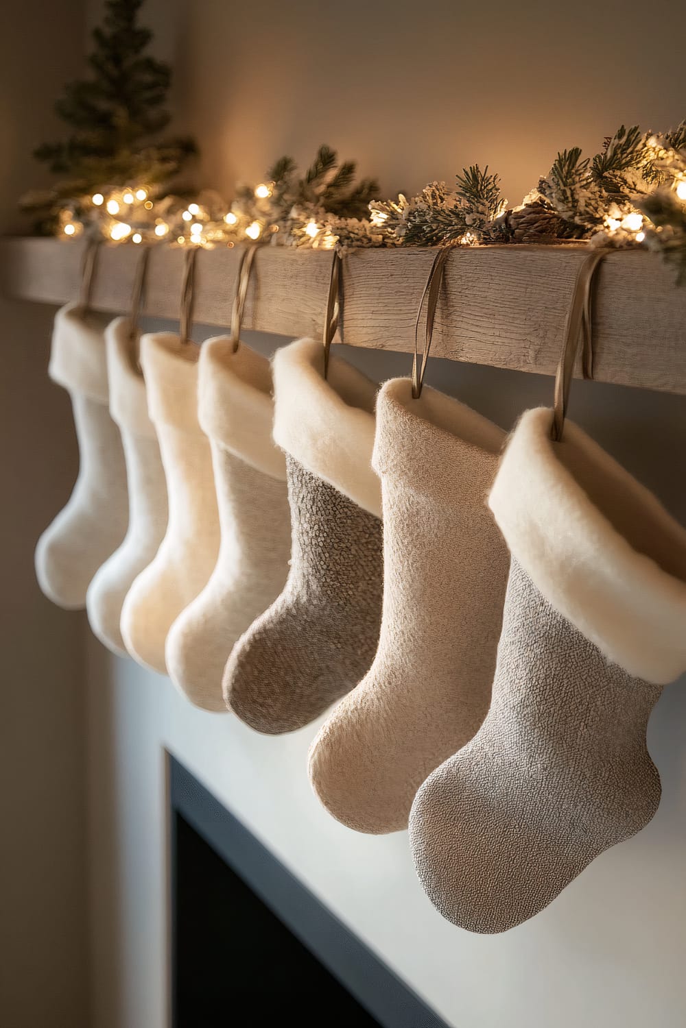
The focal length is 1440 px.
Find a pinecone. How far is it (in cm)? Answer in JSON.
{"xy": [539, 225], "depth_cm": 128.5}
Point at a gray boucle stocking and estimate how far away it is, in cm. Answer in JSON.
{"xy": [537, 773], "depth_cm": 124.4}
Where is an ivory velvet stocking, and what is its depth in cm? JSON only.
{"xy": [238, 519], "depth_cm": 159.8}
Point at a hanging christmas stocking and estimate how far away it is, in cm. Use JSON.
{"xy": [420, 613], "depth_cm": 133.4}
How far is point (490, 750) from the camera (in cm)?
127.8
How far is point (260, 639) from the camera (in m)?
1.52
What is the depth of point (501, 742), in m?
1.26
